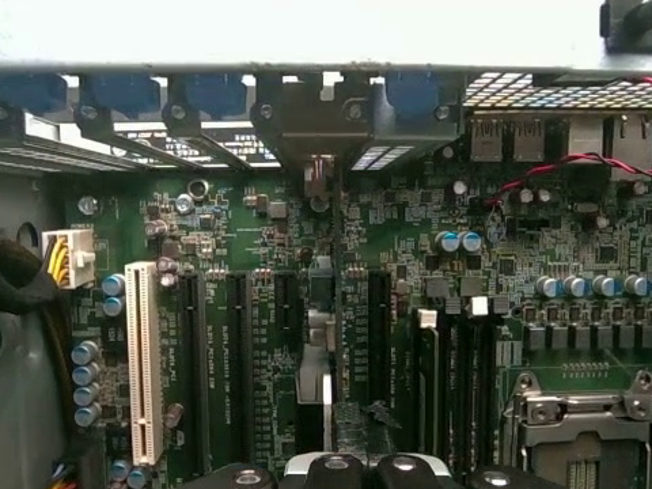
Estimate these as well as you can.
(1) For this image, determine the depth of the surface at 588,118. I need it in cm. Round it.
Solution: 20 centimeters
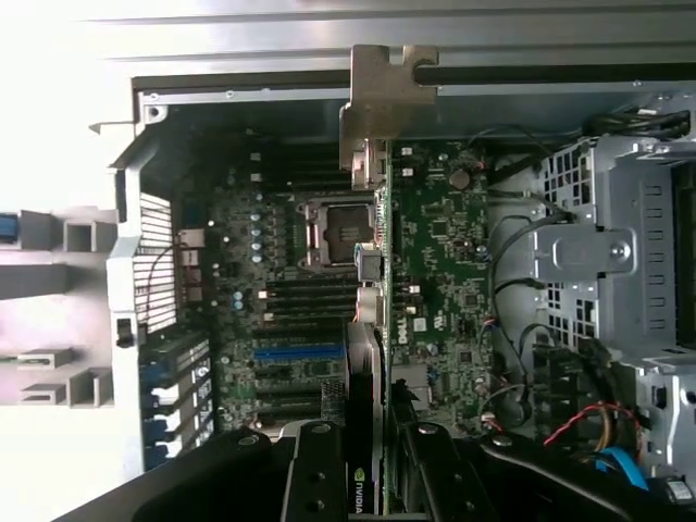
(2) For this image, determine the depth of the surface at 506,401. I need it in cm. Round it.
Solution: 44 centimeters
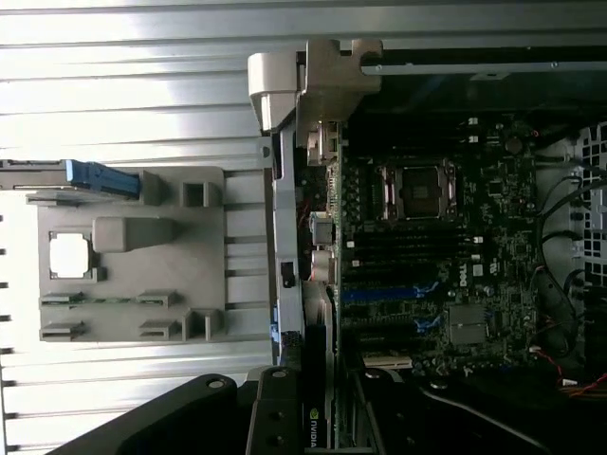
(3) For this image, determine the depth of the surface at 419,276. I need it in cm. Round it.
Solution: 44 centimeters
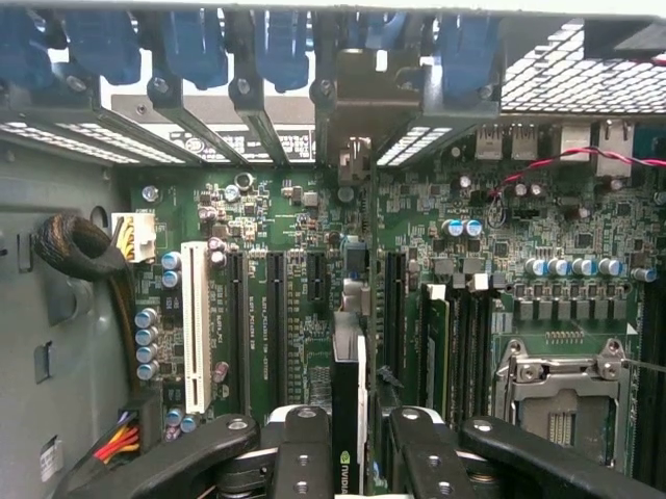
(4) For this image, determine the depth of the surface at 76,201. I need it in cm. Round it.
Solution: 17 centimeters
